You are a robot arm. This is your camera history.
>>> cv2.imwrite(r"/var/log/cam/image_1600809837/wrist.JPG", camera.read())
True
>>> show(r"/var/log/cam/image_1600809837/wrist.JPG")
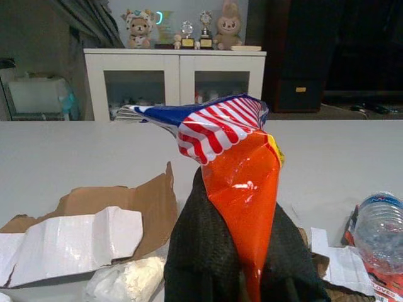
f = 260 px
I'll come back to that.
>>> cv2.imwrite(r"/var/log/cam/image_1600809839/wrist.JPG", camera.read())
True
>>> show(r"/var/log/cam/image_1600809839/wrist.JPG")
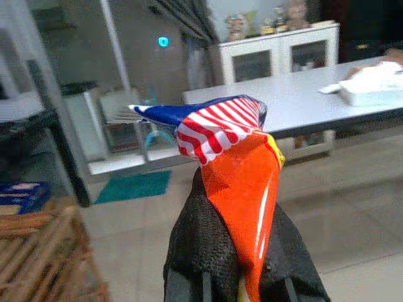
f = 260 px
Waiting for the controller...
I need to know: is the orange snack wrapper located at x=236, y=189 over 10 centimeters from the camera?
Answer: no
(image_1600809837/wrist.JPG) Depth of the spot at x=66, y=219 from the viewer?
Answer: 26.8 centimeters
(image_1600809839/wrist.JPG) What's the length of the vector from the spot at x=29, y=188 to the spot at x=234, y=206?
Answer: 118.8 centimeters
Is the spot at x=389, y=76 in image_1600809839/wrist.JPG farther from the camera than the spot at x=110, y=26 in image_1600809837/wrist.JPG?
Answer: no
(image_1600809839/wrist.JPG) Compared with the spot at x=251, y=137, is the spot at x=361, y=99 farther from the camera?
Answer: yes
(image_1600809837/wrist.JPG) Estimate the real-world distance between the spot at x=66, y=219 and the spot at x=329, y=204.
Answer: 33.4 centimeters
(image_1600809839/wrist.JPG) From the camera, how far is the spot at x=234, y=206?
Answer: 6.5 centimeters
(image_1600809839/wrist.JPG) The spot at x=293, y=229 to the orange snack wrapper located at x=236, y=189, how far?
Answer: 1.9 centimeters
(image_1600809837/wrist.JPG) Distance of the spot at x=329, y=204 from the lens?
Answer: 35.9 centimeters
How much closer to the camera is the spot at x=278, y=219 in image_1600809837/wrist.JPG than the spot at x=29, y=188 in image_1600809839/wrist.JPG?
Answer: 95.0 centimeters
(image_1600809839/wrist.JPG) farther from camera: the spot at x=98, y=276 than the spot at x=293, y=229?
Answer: yes
